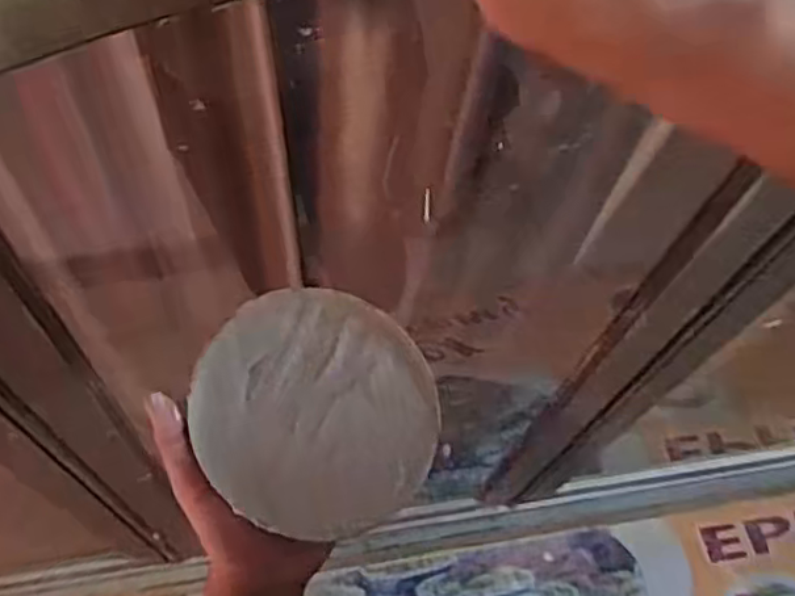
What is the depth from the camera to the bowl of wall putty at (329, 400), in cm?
50.0
